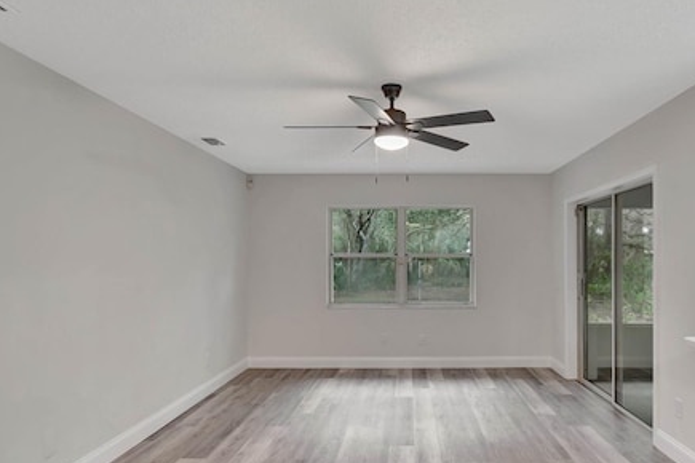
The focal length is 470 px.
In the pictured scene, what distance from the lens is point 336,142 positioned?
460 centimetres

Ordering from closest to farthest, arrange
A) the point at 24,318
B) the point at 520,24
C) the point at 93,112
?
the point at 520,24 < the point at 24,318 < the point at 93,112

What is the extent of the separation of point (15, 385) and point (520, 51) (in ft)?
10.7

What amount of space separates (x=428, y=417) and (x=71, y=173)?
3.31 meters

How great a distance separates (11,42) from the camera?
273 cm

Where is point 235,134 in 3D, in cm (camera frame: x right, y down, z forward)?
(-99, -87, 449)

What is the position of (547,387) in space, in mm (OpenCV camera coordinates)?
(2208, 1722, 4956)

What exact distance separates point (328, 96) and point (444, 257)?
3480 mm

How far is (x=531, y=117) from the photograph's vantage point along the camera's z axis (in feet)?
11.9

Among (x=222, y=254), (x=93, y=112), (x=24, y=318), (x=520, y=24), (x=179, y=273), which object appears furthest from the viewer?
(x=222, y=254)

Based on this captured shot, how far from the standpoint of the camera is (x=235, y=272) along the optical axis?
6010mm

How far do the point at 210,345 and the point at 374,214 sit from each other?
2.59 metres

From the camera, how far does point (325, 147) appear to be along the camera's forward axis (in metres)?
4.82

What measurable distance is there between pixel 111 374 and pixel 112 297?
544mm

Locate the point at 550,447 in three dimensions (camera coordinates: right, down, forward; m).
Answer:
(1.52, 1.62, 3.34)

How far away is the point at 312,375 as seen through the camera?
5.86 meters

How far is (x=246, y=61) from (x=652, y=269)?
3294 mm

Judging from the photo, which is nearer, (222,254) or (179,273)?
(179,273)

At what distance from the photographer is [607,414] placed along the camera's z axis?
13.2 ft

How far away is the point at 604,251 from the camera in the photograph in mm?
4660

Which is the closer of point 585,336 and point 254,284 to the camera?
point 585,336

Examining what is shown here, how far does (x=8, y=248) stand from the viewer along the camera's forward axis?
2.75 meters

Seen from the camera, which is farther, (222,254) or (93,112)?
(222,254)
